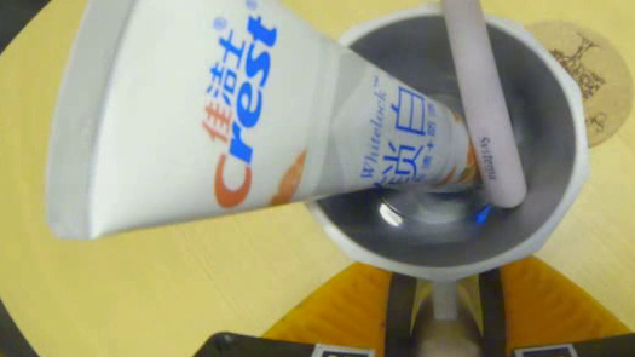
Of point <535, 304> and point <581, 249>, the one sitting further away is point <581, 249>.
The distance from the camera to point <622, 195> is 16.5 cm.
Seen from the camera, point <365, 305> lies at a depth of 10.9 cm.
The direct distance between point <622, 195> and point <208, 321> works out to 27.5 cm.
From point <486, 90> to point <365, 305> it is 8.1 cm.
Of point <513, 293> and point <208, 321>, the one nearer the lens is point <513, 293>.
